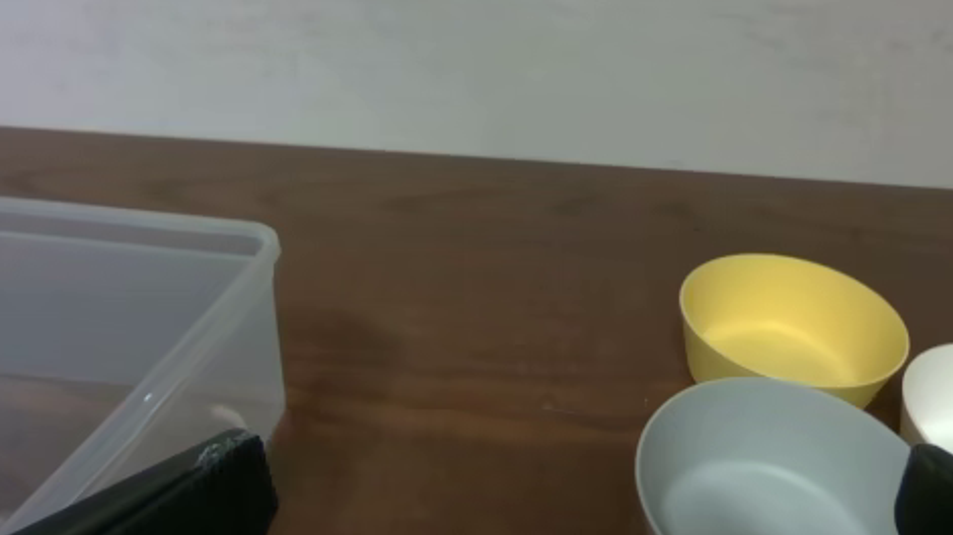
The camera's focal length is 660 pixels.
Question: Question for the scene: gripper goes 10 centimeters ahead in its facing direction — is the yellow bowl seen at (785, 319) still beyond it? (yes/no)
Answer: yes

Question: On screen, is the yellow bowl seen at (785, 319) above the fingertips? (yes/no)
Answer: yes

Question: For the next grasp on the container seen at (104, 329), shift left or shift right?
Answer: left

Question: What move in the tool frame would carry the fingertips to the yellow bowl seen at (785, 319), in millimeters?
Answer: right: 131 millimeters, then down: 138 millimeters, then forward: 287 millimeters

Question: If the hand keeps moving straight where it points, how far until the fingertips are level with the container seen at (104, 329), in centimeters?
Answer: ~19.6 centimeters

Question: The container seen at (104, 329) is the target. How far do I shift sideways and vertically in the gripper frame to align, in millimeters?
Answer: left: 227 millimeters, then down: 92 millimeters

